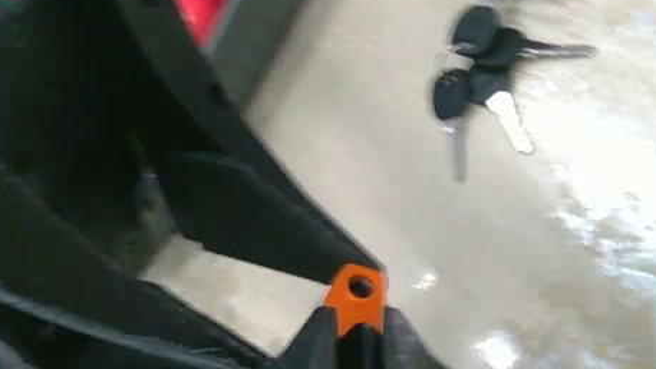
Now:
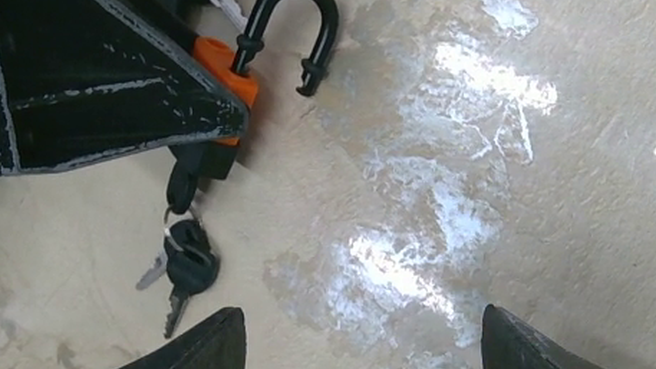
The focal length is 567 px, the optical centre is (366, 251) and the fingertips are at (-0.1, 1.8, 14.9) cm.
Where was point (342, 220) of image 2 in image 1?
[568, 307]
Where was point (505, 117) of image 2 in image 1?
out of view
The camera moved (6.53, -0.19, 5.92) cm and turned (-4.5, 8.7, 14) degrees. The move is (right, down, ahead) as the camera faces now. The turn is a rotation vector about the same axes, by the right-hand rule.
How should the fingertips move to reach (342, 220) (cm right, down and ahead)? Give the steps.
In image 1: (568, 307)
Lens distortion: small
With the camera's turn undone = (568, 307) rotated by (4.5, -8.7, -14) degrees = (478, 223)
Parallax in x = 478 - 342 = 136 px
Pixels from centre = 478 - 366 = 112 px
Depth = (focal length * move right - pixels from centre * move ahead) / parallax = (567 * 6.53 - 112 * 5.92) / 136 = (3702.51 - 663.04) / 136 = 3039.47 / 136 = 22.3 cm
Right of the camera = (x - centre x) * depth / focal length = (342 - 366) * 22.3 / 567 = -0.9 cm
Down from the camera = (y - centre y) * depth / focal length = (220 - 251) * 22.3 / 567 = -1.2 cm
Offset = (right, down, depth) - fingertips = (-0.9, -1.2, 22.3) - (-0.1, 1.8, 14.9) = (-0.8, -3.0, 7.4) cm
If I closed now, would that point be between the fingertips? no
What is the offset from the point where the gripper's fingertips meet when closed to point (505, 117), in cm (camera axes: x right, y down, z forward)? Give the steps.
In image 1: out of view, so can't triangulate
Depth ~ 18.8 cm
Right of the camera = (x - centre x) * depth / focal length = (505 - 366) * 18.8 / 567 = 4.6 cm
Down from the camera = (y - centre y) * depth / focal length = (117 - 251) * 18.8 / 567 = -4.4 cm
Offset = (right, down, depth) - fingertips = (4.6, -4.4, 18.8) - (-0.1, 1.8, 14.9) = (4.7, -6.2, 3.9) cm
If I closed now, would that point be between the fingertips? no
